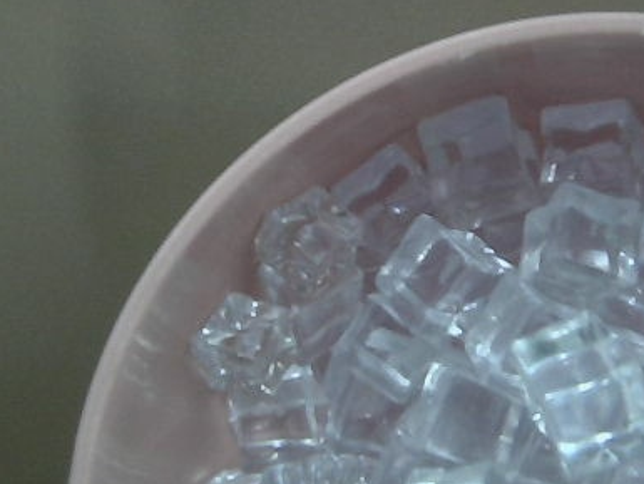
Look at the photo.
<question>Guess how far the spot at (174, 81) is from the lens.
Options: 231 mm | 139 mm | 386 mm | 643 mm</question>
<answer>231 mm</answer>
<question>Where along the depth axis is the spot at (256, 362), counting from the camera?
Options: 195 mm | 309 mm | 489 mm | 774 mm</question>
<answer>195 mm</answer>
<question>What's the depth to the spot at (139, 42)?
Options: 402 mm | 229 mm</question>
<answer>229 mm</answer>
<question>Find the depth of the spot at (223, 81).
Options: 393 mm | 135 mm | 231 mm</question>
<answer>231 mm</answer>
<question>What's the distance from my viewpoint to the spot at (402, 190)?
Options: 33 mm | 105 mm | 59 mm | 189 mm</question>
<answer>189 mm</answer>
